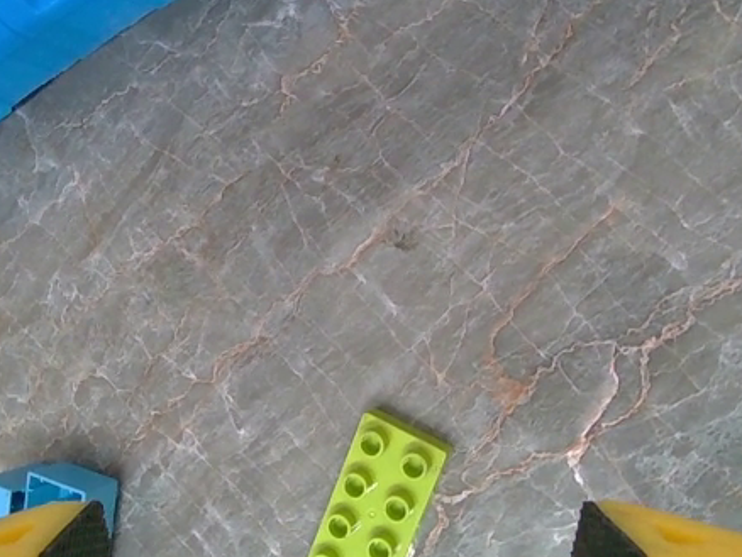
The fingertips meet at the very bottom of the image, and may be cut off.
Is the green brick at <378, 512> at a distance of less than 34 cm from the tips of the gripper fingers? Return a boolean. true
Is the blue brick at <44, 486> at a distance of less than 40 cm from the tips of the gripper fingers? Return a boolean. true
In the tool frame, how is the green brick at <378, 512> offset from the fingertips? right by 1.4 cm, down by 9.6 cm and forward by 10.0 cm
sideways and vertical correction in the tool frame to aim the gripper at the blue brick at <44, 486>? left by 12.0 cm and down by 12.0 cm
